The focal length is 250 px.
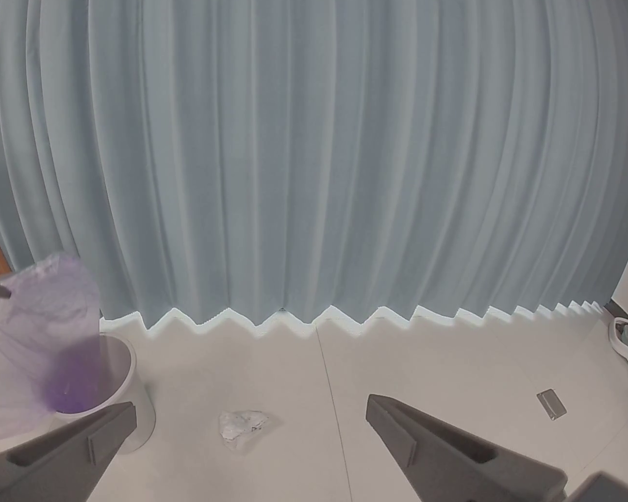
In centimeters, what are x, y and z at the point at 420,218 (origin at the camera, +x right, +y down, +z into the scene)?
(34.3, -10.9, 81.3)

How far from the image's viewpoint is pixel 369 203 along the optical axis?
757 millimetres

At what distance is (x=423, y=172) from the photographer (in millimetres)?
738

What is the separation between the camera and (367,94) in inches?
25.24

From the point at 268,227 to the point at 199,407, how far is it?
53.7 cm

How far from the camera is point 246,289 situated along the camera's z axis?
0.786 meters

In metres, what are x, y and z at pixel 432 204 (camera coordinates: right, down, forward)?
(0.373, -0.147, 0.785)

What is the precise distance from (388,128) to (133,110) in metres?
0.695

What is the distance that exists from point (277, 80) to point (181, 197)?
1.288 ft

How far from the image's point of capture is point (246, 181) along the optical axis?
63.9 centimetres

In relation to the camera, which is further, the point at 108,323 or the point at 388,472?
the point at 108,323

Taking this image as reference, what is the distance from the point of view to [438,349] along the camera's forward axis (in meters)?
0.850

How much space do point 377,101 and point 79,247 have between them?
3.224ft

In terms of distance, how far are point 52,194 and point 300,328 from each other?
3.076ft

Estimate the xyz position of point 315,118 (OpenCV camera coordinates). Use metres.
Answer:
(0.014, -0.333, 0.613)

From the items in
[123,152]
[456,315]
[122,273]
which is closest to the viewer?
[123,152]

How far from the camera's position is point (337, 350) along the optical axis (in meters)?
0.802

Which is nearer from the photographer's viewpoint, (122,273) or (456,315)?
(122,273)

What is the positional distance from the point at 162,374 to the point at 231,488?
1.296 ft

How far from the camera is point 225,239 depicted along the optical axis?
76.3cm

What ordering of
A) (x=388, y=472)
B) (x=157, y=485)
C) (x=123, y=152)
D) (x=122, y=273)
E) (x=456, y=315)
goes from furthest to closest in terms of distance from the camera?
(x=456, y=315) → (x=122, y=273) → (x=123, y=152) → (x=388, y=472) → (x=157, y=485)

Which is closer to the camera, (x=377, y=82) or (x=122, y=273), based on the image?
(x=377, y=82)

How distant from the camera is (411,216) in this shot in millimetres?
792
